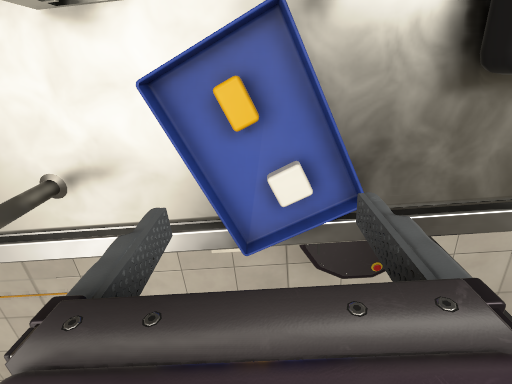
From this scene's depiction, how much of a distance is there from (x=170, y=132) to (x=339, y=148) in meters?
0.16

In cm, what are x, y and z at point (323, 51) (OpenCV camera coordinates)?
(6.0, -12.4, 24.4)

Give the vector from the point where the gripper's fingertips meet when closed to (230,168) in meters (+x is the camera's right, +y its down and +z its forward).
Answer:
(-0.029, -0.038, 0.120)

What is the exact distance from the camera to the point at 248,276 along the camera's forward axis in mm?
1577

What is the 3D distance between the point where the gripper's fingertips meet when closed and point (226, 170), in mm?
130

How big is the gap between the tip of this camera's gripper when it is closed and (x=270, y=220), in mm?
144

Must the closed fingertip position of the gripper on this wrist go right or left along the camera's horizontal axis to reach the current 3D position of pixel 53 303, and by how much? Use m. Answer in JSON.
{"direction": "left", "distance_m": 0.070}

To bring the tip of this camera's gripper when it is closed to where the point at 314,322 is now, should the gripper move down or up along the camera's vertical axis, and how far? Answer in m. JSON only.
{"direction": "down", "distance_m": 0.016}

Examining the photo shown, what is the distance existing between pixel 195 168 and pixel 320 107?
133mm

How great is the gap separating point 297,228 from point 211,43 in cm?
19.4

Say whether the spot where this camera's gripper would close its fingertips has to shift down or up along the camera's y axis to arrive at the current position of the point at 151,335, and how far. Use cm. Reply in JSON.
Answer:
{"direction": "down", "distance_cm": 2.0}

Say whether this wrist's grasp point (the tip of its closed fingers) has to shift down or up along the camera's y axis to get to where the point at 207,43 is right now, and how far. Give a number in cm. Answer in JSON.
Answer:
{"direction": "up", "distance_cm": 13.7}

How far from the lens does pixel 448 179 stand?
0.952ft

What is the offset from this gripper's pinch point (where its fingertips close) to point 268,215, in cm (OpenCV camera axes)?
(1.1, 1.2, 14.0)

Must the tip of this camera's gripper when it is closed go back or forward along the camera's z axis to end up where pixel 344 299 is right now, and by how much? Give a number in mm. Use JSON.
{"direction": "back", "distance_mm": 94}

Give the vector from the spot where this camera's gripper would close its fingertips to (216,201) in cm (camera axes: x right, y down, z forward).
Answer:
(-4.4, -0.4, 12.3)

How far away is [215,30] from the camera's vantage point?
0.24m

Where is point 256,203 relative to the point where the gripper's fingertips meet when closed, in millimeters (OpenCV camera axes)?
(-3, -1, 134)

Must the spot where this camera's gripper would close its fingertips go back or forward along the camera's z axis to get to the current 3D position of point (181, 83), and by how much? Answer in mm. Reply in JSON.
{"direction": "forward", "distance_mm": 89}

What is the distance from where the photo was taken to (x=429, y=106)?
0.856 ft
